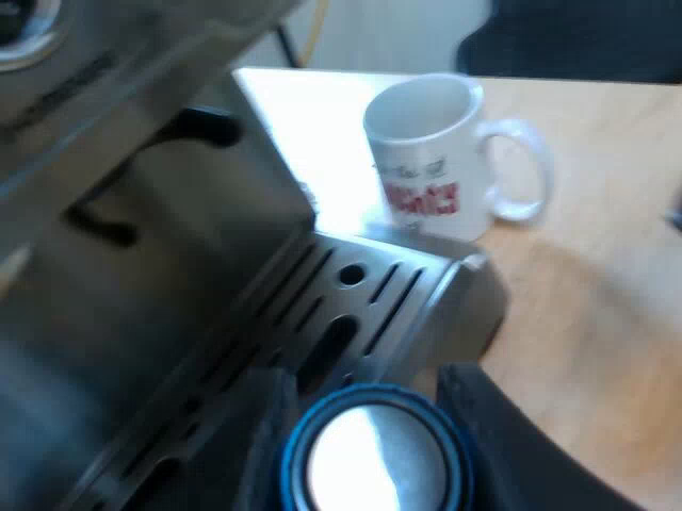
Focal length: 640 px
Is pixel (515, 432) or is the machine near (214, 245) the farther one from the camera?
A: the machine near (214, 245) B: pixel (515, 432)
A
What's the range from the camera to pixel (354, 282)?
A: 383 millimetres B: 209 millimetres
A
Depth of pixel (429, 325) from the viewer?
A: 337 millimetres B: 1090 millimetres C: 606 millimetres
A
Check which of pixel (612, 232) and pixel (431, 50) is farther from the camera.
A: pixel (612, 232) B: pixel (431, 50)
B
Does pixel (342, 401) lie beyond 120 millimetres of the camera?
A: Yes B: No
B
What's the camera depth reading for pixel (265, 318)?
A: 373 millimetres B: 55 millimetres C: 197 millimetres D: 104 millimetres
A
